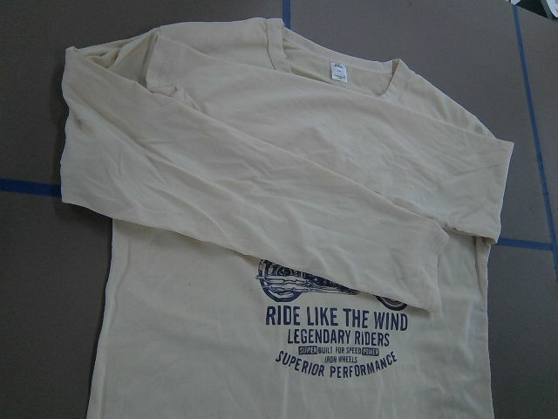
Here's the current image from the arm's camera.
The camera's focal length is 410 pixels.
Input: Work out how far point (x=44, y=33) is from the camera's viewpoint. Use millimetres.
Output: Roughly 354 mm
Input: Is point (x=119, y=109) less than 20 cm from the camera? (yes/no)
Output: No
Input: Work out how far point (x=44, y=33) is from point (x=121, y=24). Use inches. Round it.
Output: Roughly 3 in
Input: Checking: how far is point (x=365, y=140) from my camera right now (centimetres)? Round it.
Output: Roughly 46 cm
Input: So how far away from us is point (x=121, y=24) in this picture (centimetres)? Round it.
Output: Roughly 39 cm
